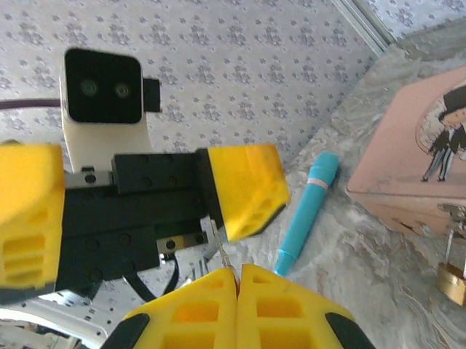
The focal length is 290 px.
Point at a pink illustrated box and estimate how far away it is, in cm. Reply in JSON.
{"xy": [408, 161], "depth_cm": 29.3}
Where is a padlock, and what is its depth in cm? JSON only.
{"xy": [453, 282], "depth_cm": 25.1}
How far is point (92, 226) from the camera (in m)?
0.147
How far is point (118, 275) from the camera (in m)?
0.145
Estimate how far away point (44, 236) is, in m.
0.089
